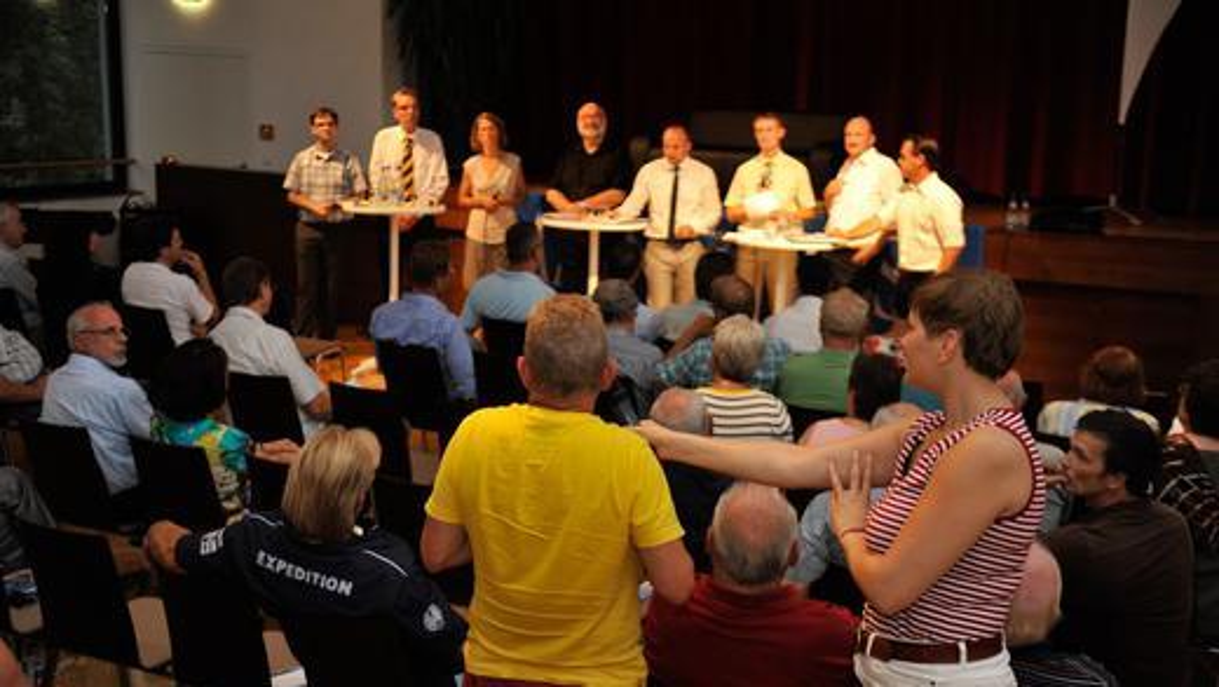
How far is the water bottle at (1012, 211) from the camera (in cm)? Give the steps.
Edge pixels: (1013, 196), (1012, 230)
Actual span ≈ 23.0 cm
Apparent span = √((1013 - 1012)² + (230 - 196)²) = 34 px
Focal length ≈ 1420 px
Distance = focal length · actual span / apparent span = 1420 · 23.0 / 34 = 960.6 cm
